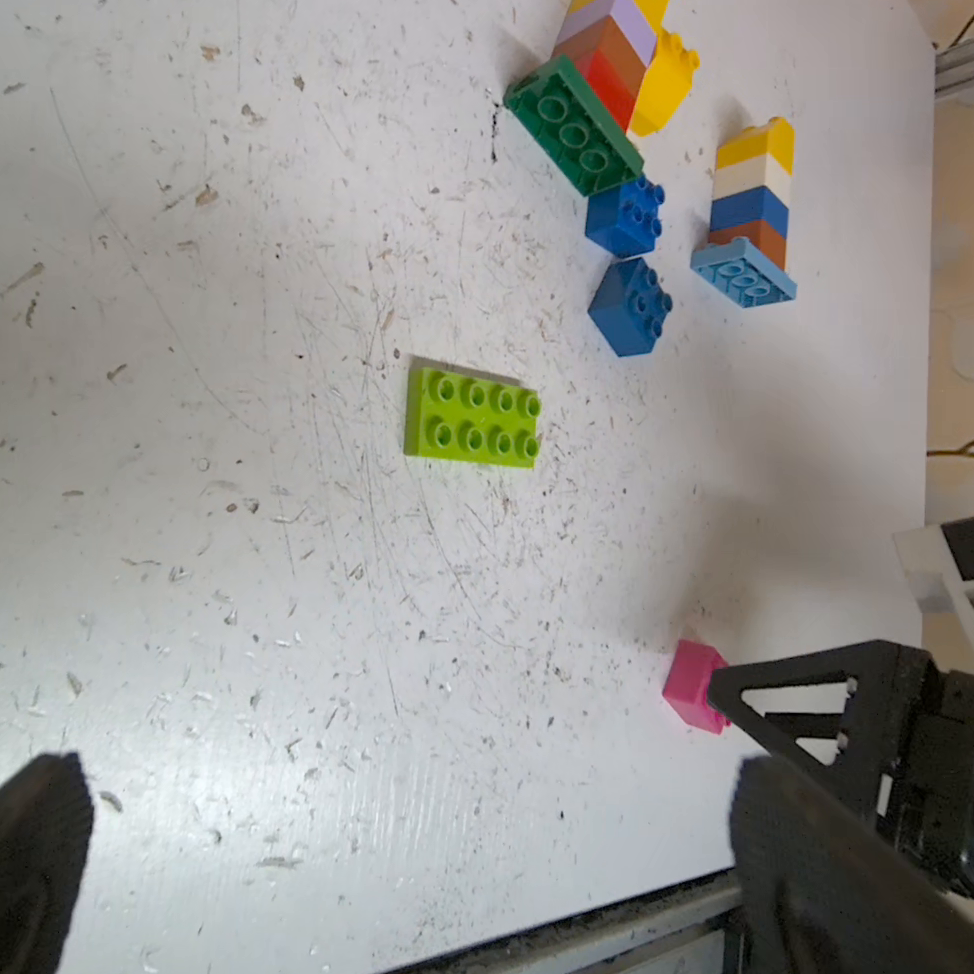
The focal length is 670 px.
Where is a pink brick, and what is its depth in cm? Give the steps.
Pixel: (697, 656)
Edge pixels: (690, 724), (715, 650)
Span in the image = √((715 − 690)² + (724 − 650)²) = 78 px
Actual span ≈ 3.9 cm
Depth = focal length × actual span ÷ span in the image = 670 × 3.9 ÷ 78 = 33.5 cm
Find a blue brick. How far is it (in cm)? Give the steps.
Pixel: (630, 306)
Edge pixels: (607, 272), (655, 341)
Span in the image = √((655 − 607)² + (341 − 272)²) = 84 px
Actual span ≈ 3.9 cm
Depth = focal length × actual span ÷ span in the image = 670 × 3.9 ÷ 84 = 31.1 cm
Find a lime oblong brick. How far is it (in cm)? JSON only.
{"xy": [470, 419], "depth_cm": 26.3}
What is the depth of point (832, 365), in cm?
50.6
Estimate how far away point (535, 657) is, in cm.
29.3
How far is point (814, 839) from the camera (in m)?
0.077
